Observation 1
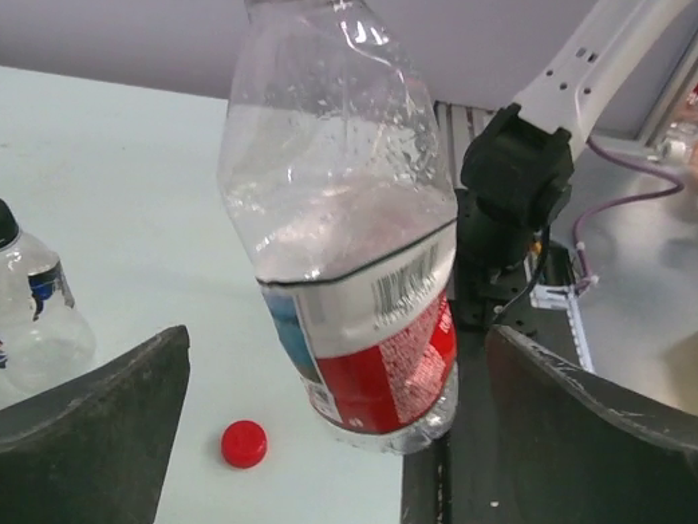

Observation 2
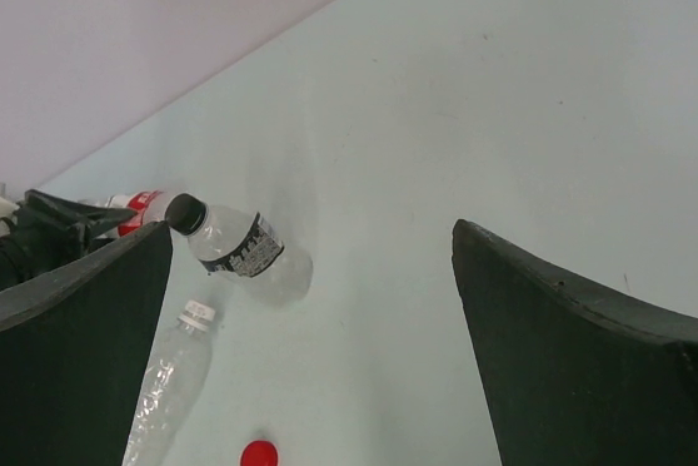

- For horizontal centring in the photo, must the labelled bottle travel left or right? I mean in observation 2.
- right
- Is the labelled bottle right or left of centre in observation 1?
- left
